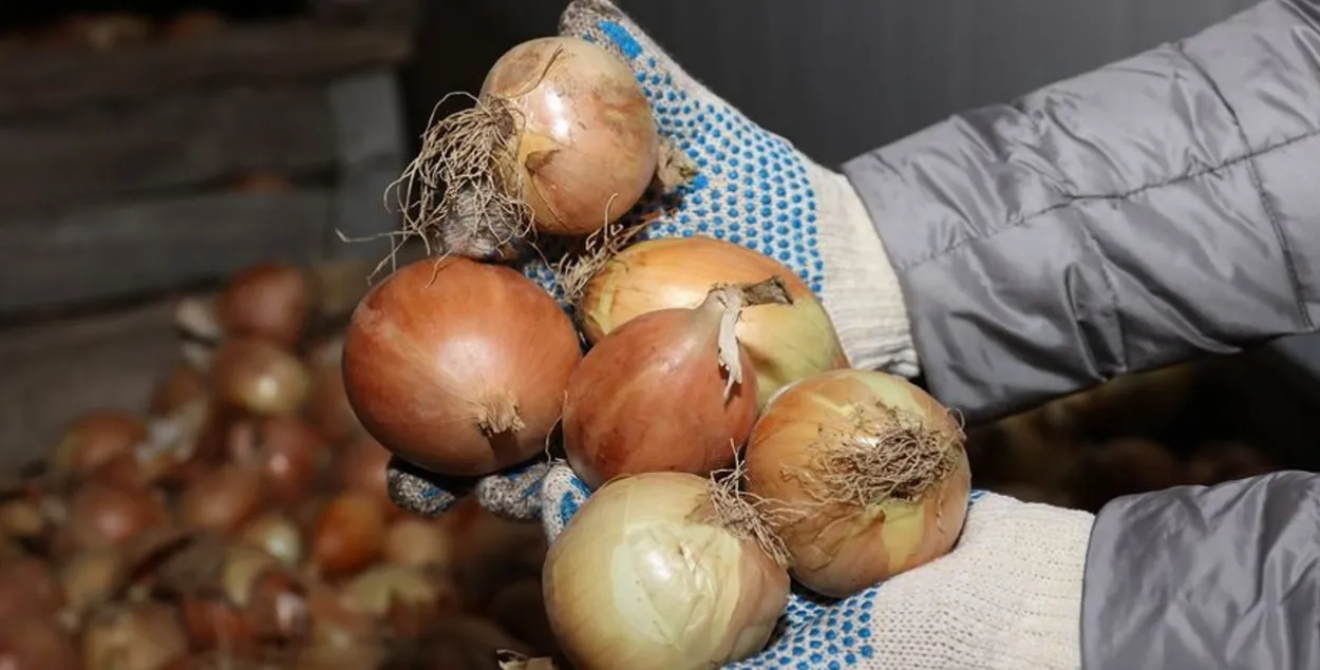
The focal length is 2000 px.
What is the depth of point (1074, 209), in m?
0.751
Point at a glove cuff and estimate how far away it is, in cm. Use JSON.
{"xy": [860, 280], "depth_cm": 76.4}
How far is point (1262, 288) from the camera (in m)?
0.733
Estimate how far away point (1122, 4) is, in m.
0.989
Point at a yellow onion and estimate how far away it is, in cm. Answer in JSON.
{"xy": [690, 284], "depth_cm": 65.4}
